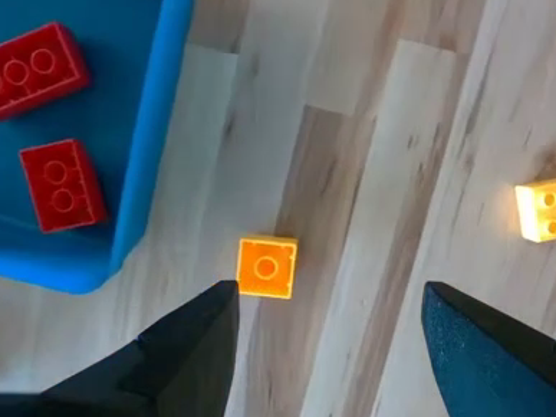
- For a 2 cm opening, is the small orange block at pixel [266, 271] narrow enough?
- No
